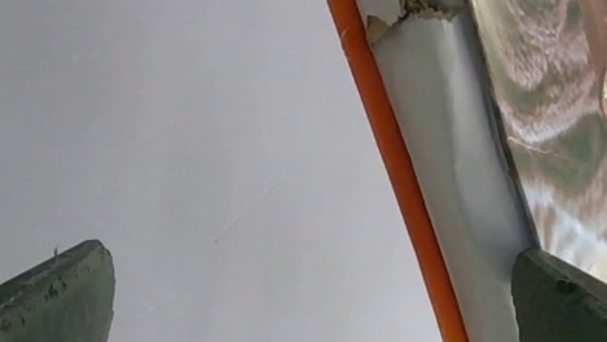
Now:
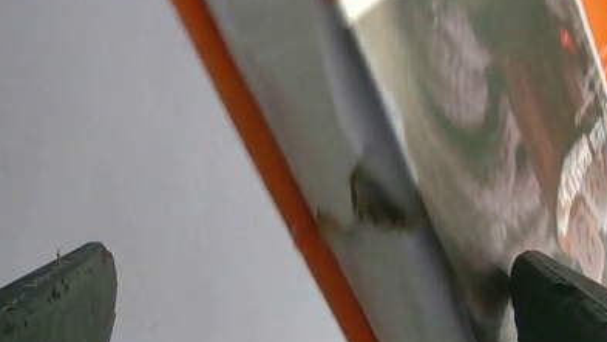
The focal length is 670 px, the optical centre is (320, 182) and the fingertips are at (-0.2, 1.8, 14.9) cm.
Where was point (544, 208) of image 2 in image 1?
[591, 68]
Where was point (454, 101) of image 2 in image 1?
out of view
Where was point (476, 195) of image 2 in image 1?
[520, 19]
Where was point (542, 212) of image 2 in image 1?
[589, 71]
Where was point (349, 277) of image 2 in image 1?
[387, 84]
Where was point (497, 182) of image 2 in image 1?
[544, 21]
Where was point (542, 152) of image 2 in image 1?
[597, 20]
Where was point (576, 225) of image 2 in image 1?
out of view
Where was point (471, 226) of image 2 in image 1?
[516, 41]
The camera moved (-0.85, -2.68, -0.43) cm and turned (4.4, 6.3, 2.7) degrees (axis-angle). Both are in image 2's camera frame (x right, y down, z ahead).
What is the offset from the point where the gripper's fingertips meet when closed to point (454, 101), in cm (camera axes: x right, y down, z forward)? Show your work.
Match in image 1: out of view, so can't triangulate
Depth ≈ 13.4 cm
Right of the camera = (x − centre x) × depth ÷ focal length = (454 − 320) × 13.4 ÷ 670 = 2.7 cm
Down from the camera = (y − centre y) × depth ÷ focal length = (101 − 182) × 13.4 ÷ 670 = -1.6 cm
From the fingertips = (right, down, depth) − fingertips = (2.7, -1.6, 13.4) − (-0.2, 1.8, 14.9) = (2.9, -3.4, -1.5) cm
Between the fingers? no
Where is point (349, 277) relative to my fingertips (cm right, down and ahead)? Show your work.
Match in image 1: (387, 84)
Lens distortion: small
Corrected for the turn = (387, 84) rotated by (-4.4, -6.3, -2.7) degrees = (309, 135)
Shift in y = 135 − 277 = -142 px
Pixels from centre = 135 − 182 = -47 px
Depth = (focal length × move down − pixels from centre × move ahead) ÷ shift = (670 × (-2.68) − (-47) × (-0.43)) ÷ (-142) = (-1795.6 − 20.21) ÷ (-142) = -1815.81 ÷ (-142) = 12.8 cm
Right of the camera = (x − centre x) × depth ÷ focal length = (349 − 320) × 12.8 ÷ 670 = 0.6 cm
Down from the camera = (y − centre y) × depth ÷ focal length = (277 − 182) × 12.8 ÷ 670 = 1.8 cm
From the fingertips = (right, down, depth) − fingertips = (0.6, 1.8, 12.8) − (-0.2, 1.8, 14.9) = (0.8, 0.0, -2.1) cm
Between the fingers? maybe
